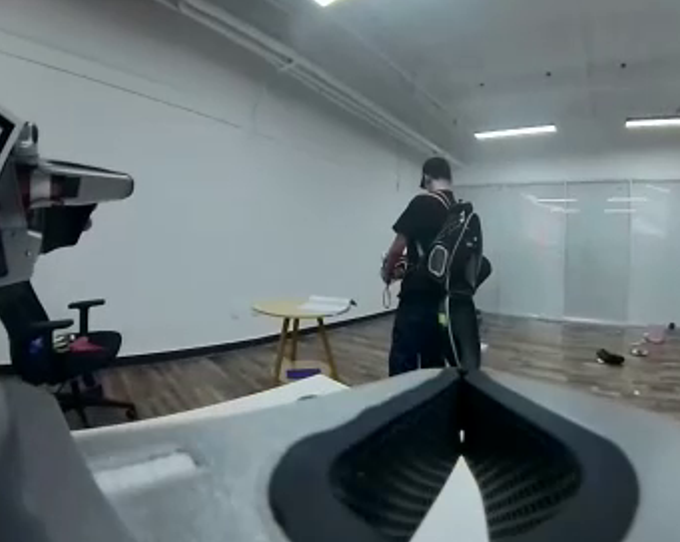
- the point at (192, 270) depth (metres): 2.69
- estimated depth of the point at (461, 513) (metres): 0.32
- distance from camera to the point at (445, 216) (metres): 1.42
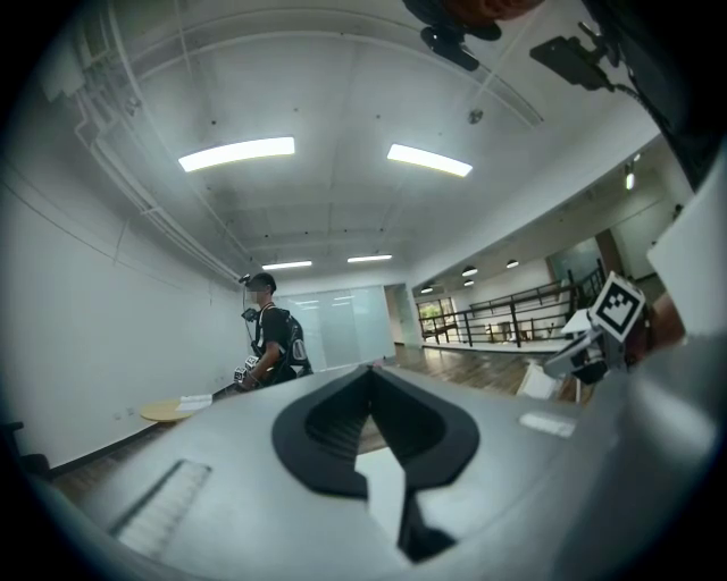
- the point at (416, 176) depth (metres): 2.85
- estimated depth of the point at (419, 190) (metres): 3.25
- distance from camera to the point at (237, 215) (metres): 2.81
